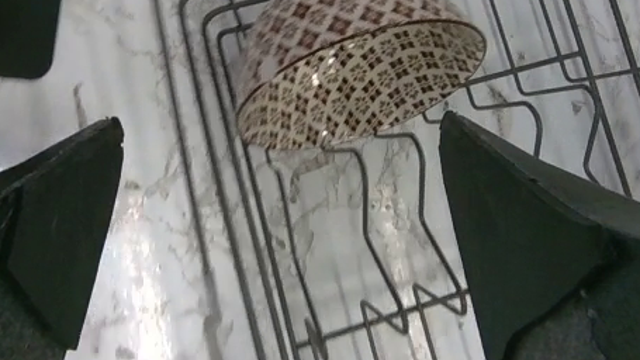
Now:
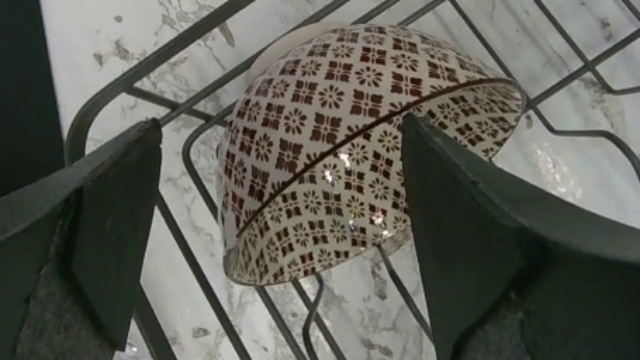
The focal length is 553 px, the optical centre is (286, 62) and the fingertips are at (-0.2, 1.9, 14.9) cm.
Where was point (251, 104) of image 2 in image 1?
[285, 0]
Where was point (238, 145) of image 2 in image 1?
[269, 27]
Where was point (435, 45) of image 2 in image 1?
out of view
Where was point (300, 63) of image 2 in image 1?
out of view
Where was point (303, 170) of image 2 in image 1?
[317, 50]
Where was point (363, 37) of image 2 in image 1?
out of view
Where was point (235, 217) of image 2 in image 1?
[253, 76]
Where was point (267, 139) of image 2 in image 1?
[294, 25]
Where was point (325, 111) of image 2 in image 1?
[341, 14]
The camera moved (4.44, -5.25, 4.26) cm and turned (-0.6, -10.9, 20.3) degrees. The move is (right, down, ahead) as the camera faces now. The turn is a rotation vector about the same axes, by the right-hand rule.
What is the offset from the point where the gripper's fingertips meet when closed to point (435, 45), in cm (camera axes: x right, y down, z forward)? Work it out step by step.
Same point in image 1: out of view, so can't triangulate
Depth by eye ≈ 16.6 cm
Right of the camera = (x - centre x) × depth / focal length = (435 - 286) × 16.6 / 553 = 4.5 cm
Down from the camera = (y - centre y) × depth / focal length = (45 - 62) × 16.6 / 553 = -0.5 cm
From the fingertips = (right, down, depth) - fingertips = (4.5, -0.5, 16.6) - (-0.2, 1.9, 14.9) = (4.7, -2.4, 1.7) cm
Between the fingers? no
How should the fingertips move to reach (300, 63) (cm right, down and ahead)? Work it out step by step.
Same point in image 1: out of view, so can't triangulate
Depth by eye ≈ 16.7 cm
Right of the camera = (x - centre x) × depth / focal length = (300 - 286) × 16.7 / 553 = 0.4 cm
Down from the camera = (y - centre y) × depth / focal length = (63 - 62) × 16.7 / 553 = 0.0 cm
From the fingertips = (right, down, depth) - fingertips = (0.4, 0.0, 16.7) - (-0.2, 1.9, 14.9) = (0.6, -1.9, 1.8) cm
Between the fingers? no
